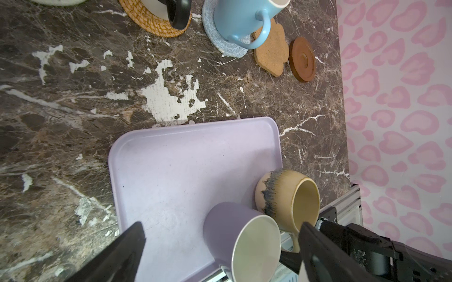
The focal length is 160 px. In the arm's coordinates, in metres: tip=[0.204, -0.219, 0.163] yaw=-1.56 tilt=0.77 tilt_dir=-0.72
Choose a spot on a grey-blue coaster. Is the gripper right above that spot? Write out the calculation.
Grey-blue coaster: at (231, 50)
Where the gripper would land: (159, 187)
Offset right in the image ~ 0.120 m
Offset up in the image ~ 0.225 m
Image right, in the arm's axes = (cos(yaw), sin(yaw)) = (cos(-1.56), sin(-1.56)) = (0.011, -1.000)
Image up, in the arm's axes = (-sin(yaw), cos(yaw)) = (1.000, 0.011)
Move = offset right * image right + offset up * image up = 0.120 * (0.011, -1.000) + 0.225 * (1.000, 0.011) = (0.226, -0.118) m
New position = tip + move = (0.204, -0.219) + (0.226, -0.118) = (0.430, -0.337) m
Length of the move = sqrt(0.226**2 + (-0.118)**2) = 0.255 m
Lined up (within 0.02 m)? 0.255 >= 0.02, so no
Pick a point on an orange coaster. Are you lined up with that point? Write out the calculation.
Orange coaster: at (159, 26)
Where the gripper would land: (159, 187)
Offset right in the image ~ -0.008 m
Offset up in the image ~ 0.216 m
Image right, in the arm's axes = (cos(yaw), sin(yaw)) = (cos(-1.56), sin(-1.56)) = (0.011, -1.000)
Image up, in the arm's axes = (-sin(yaw), cos(yaw)) = (1.000, 0.011)
Move = offset right * image right + offset up * image up = -0.008 * (0.011, -1.000) + 0.216 * (1.000, 0.011) = (0.216, 0.010) m
New position = tip + move = (0.204, -0.219) + (0.216, 0.010) = (0.420, -0.209) m
Length of the move = sqrt(0.216**2 + 0.010**2) = 0.216 m
Lined up (within 0.02 m)? 0.216 >= 0.02, so no
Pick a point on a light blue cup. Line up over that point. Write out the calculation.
Light blue cup: at (239, 16)
Where the gripper would land: (159, 187)
Offset right in the image ~ 0.089 m
Offset up in the image ~ 0.231 m
Image right, in the arm's axes = (cos(yaw), sin(yaw)) = (cos(-1.56), sin(-1.56)) = (0.011, -1.000)
Image up, in the arm's axes = (-sin(yaw), cos(yaw)) = (1.000, 0.011)
Move = offset right * image right + offset up * image up = 0.089 * (0.011, -1.000) + 0.231 * (1.000, 0.011) = (0.232, -0.086) m
New position = tip + move = (0.204, -0.219) + (0.232, -0.086) = (0.436, -0.305) m
Length of the move = sqrt(0.232**2 + (-0.086)**2) = 0.247 m
Lined up before the move (within 0.02 m)? 0.247 >= 0.02, so no
